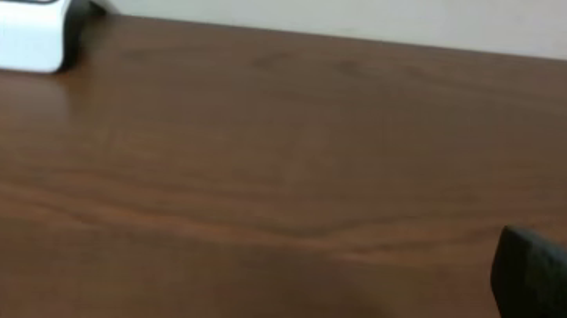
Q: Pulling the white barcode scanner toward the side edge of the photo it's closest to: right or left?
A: left
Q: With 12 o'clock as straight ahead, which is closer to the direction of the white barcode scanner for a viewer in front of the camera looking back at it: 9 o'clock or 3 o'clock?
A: 3 o'clock
